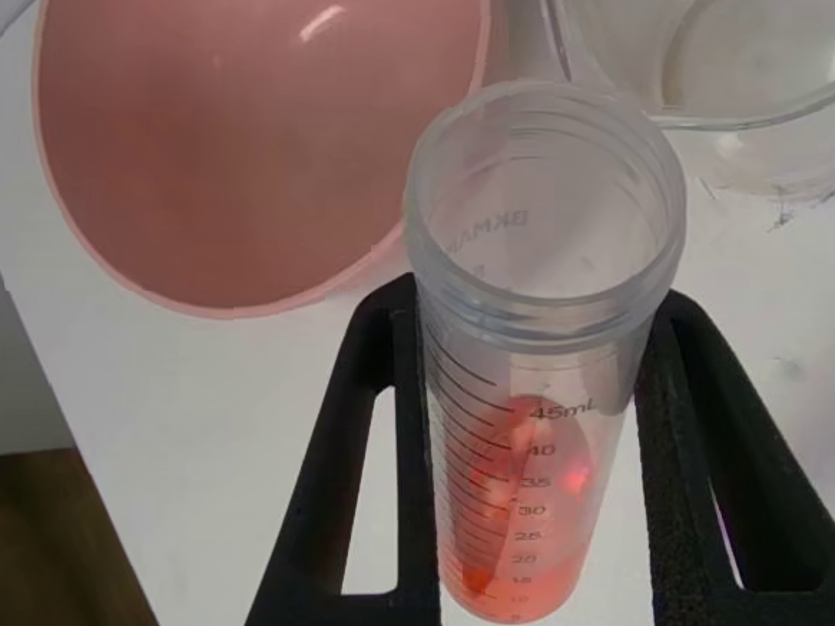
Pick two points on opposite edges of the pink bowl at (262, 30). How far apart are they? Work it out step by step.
Physical span ~ 13.8 cm
Edges: (35, 74), (483, 74)
Span in the image = 483 - 35 = 448 px
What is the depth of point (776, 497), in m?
0.09
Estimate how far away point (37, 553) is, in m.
1.43
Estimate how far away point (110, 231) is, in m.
0.28
